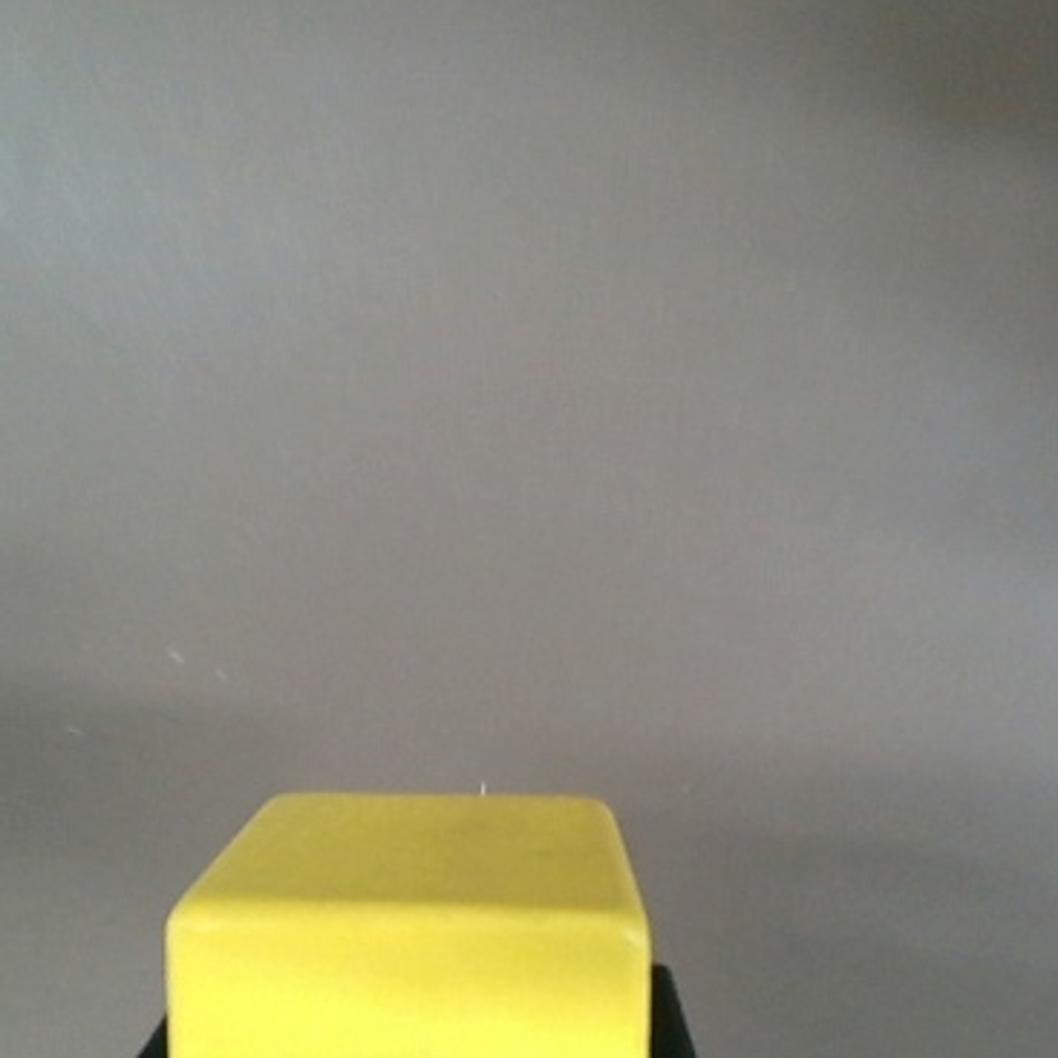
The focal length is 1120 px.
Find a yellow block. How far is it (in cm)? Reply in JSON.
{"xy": [407, 975], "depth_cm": 11.3}
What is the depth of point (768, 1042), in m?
0.316
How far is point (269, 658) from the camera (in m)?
0.301
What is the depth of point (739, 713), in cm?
30.3
